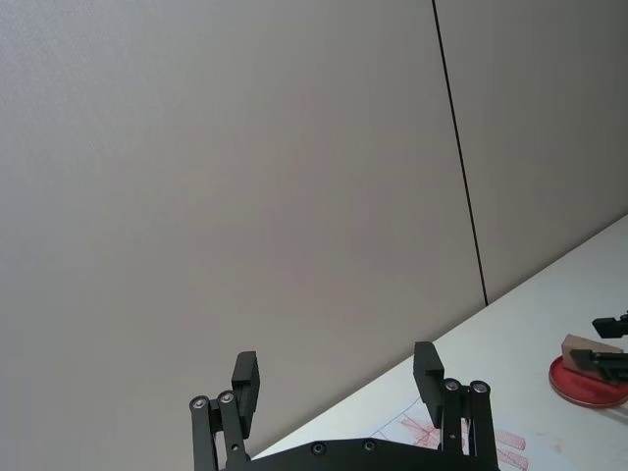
Pixel x=417, y=75 lies at roughly 44.8 centimeters from the camera.
Of the two, pixel x=582, y=108 and pixel x=319, y=87, the farther is pixel x=582, y=108.
The distance between the lens and pixel x=519, y=148 is 55.3 centimeters.
Between pixel x=613, y=126 and pixel x=418, y=402, the one closer to the camera is pixel x=418, y=402.
The distance from the camera to pixel x=574, y=146 is 61.6 centimeters.
